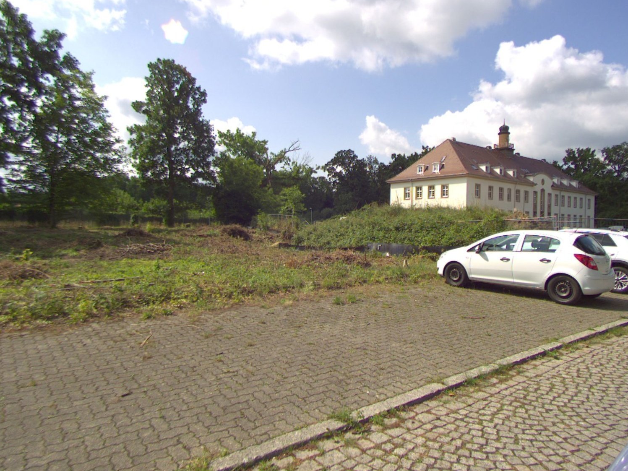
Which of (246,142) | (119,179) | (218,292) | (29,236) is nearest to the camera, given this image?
(218,292)

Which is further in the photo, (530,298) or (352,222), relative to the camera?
(352,222)

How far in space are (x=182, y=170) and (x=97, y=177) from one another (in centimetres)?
1853

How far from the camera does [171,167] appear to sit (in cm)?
5465

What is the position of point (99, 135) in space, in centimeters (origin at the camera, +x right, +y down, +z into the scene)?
(-1977, -884, 3833)

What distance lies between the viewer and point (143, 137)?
171ft

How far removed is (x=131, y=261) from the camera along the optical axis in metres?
17.7

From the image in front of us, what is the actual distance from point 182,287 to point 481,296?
6.28 meters

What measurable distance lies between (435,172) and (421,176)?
239cm

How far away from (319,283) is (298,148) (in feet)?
226

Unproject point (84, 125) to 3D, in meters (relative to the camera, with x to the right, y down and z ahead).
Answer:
(-23.25, -10.73, 42.22)

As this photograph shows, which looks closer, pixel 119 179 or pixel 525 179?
pixel 119 179

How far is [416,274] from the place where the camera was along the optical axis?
11.5 m

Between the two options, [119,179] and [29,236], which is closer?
[29,236]

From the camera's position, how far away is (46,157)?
4011cm

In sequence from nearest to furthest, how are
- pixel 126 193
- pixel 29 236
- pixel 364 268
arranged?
pixel 364 268 → pixel 29 236 → pixel 126 193

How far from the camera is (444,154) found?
233 feet

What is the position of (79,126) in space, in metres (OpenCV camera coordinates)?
(-21.52, -9.66, 38.13)

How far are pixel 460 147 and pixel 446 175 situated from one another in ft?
30.0

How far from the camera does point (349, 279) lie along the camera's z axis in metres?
9.96

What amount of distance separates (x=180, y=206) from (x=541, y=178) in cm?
6476

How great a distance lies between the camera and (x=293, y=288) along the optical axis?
872 centimetres

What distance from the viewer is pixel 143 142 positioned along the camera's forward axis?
51.5 m
